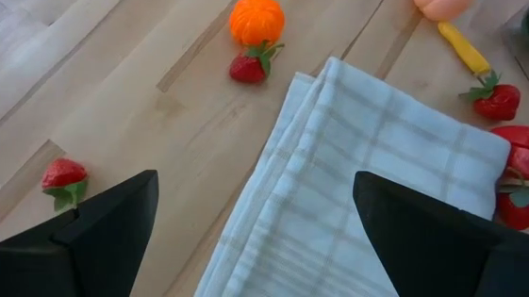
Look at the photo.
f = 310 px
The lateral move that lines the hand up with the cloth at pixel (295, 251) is 3.8 centimetres to the right.
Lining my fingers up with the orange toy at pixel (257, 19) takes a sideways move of 1.5 centimetres to the right.
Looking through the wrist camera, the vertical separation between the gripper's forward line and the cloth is 10.5 centimetres down.
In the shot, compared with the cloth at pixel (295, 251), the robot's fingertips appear higher.
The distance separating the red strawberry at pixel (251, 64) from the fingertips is 18.3 centimetres.
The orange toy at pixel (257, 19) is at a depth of 27.8 centimetres.
